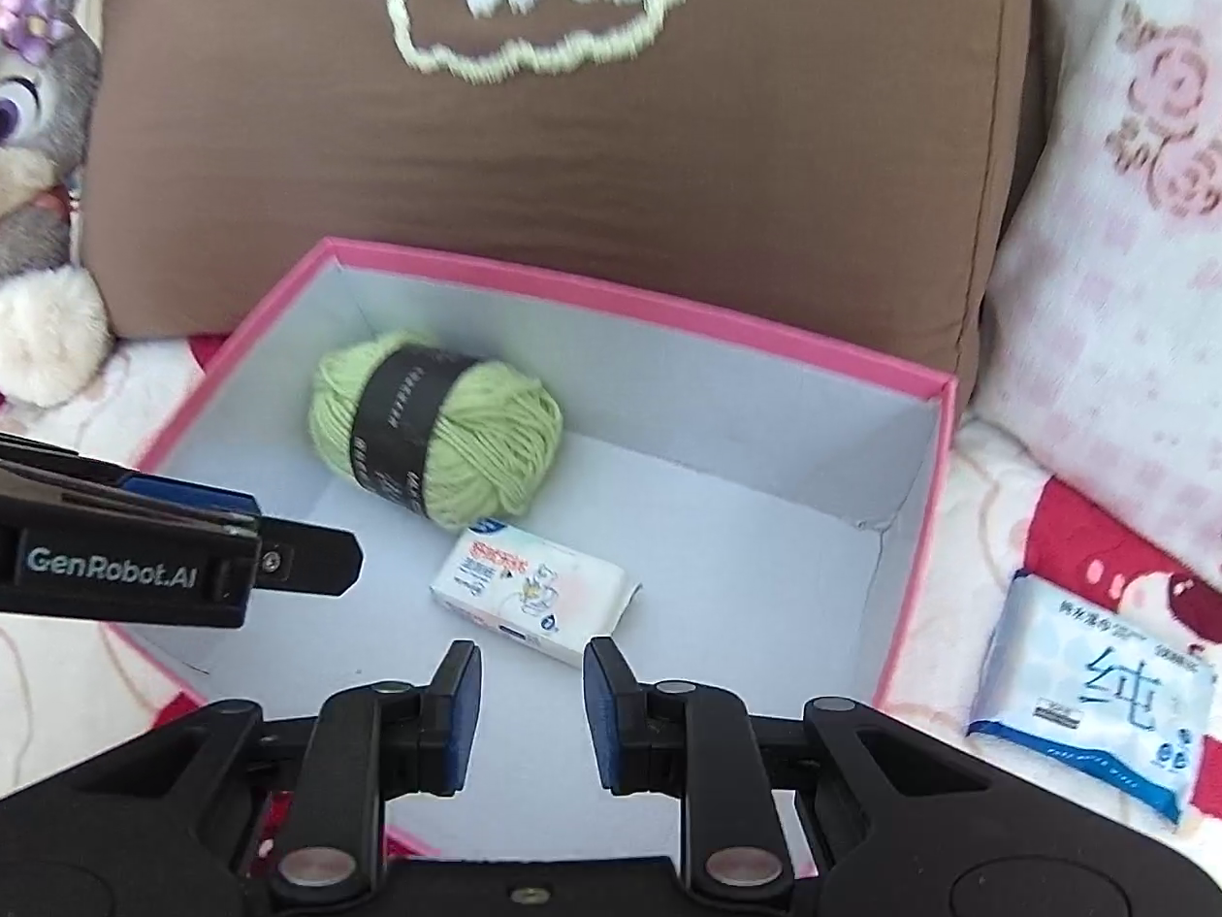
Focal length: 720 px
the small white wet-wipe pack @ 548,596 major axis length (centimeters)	8
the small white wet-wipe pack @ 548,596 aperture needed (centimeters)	4
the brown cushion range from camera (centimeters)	23
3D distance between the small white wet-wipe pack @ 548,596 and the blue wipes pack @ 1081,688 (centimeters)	23
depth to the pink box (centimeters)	31
